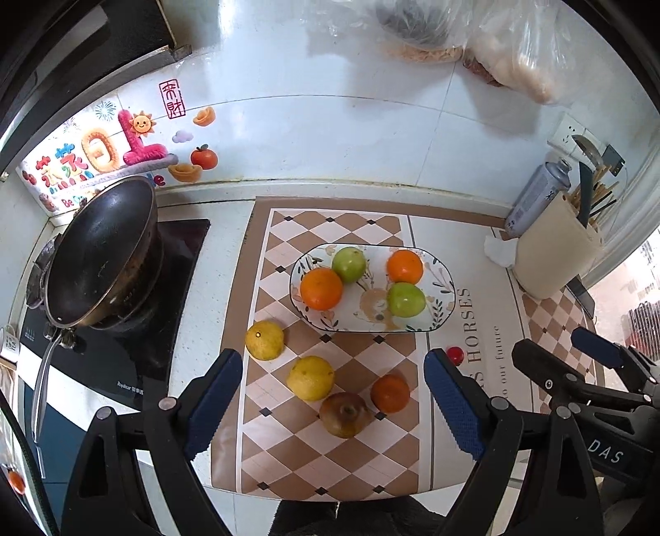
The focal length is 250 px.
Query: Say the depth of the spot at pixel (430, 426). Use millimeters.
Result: Somewhere near 317 mm.
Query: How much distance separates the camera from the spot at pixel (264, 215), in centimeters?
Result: The spot at pixel (264, 215) sits about 49.8 cm away.
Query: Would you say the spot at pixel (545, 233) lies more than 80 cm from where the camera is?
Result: no
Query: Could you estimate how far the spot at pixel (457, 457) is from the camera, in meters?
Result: Somewhere near 0.288 m.
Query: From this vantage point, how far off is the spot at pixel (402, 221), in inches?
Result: Depth: 19.9 in.
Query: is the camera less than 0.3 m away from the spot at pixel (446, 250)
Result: no
